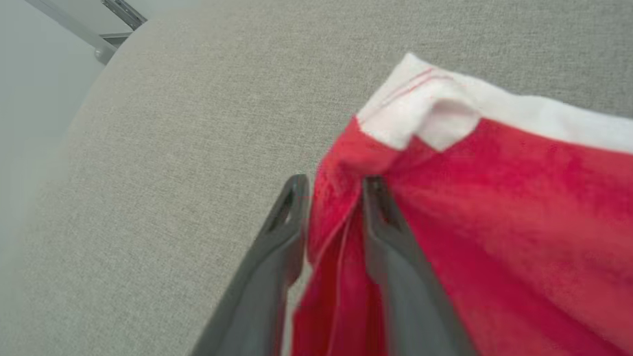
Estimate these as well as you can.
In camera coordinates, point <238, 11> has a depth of 34.3 centimeters.
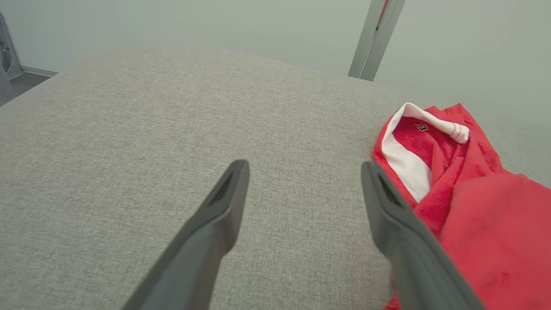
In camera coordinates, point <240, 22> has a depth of 72.1 centimeters.
